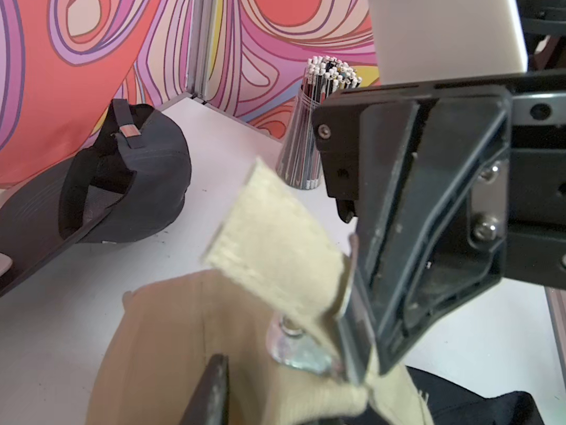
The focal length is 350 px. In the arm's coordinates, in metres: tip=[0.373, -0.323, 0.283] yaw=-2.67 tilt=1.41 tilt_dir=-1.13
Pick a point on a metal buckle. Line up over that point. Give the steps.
Metal buckle: pixel (296, 352)
Going straight down, the gripper lands at: (258, 374)
Offset right in the image ≈ 0.003 m
Offset up in the image ≈ -0.008 m, after correcting for the viewing angle (in raw pixels, the point is above the landing spot)
Image right, in the arm's axes = (cos(yaw), sin(yaw)) = (cos(-2.67), sin(-2.67)) = (-0.891, -0.454)
Image up, in the arm's axes = (-sin(yaw), cos(yaw)) = (0.454, -0.891)
Move = offset right × image right + offset up × image up = 0.003 × (-0.891, -0.454) + (-0.008) × (0.454, -0.891) = (-0.006, 0.006) m
New position = tip + move = (0.373, -0.323) + (-0.006, 0.006) = (0.367, -0.317) m
Length of the move = √((-0.006)² + 0.006²) = 0.008 m
Lined up already (within 0.02 m)? 0.008 < 0.02, so yes
